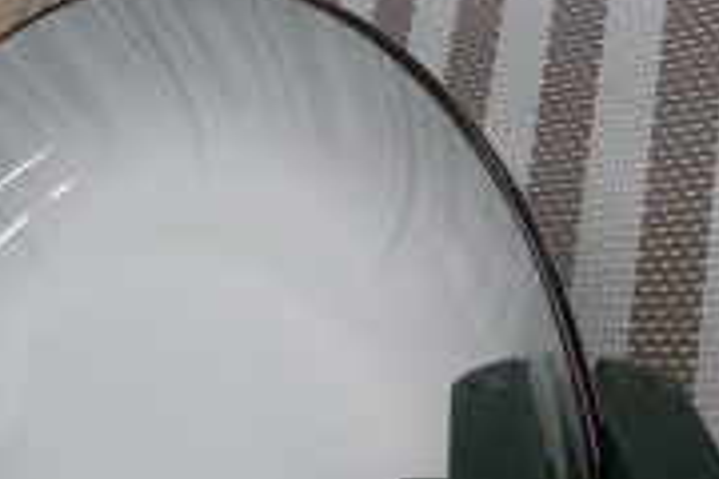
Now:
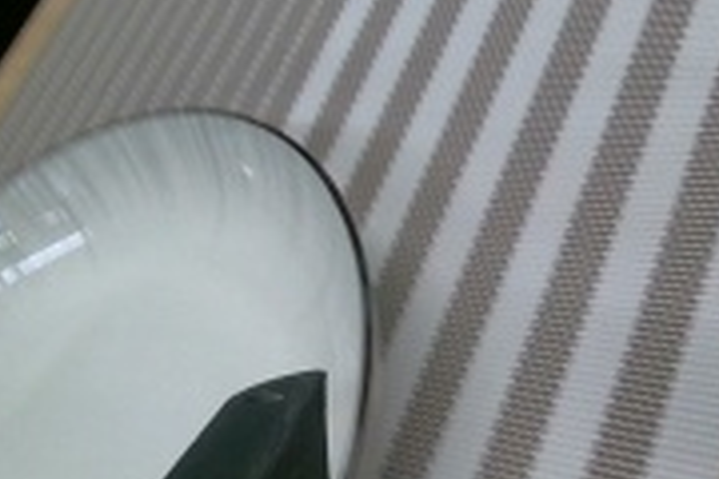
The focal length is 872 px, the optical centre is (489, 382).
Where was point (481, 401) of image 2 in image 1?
out of view
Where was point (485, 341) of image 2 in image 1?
[715, 271]
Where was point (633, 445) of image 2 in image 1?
out of view
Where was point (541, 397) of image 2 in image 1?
out of view
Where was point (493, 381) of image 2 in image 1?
out of view
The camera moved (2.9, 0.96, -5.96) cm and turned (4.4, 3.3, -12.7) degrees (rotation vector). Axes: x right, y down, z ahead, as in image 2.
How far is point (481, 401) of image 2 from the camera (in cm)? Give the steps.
In image 1: out of view, so can't triangulate
Depth ≈ 18.6 cm
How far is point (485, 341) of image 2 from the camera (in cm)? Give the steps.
In image 1: (715, 271)
Lens distortion: small
Corrected for the turn = (715, 271) rotated by (-4.4, -3.3, 12.7) degrees = (673, 385)
Shift in x = 673 − 485 = 188 px
Pixels from centre = 673 − 489 = 184 px
Depth = (focal length × move right − pixels from centre × move ahead) / shift = (872 × 2.9 − 184 × (-5.96)) / 188 = (2528.8 − (-1096.64)) / 188 = 3625.44 / 188 = 19.3 cm
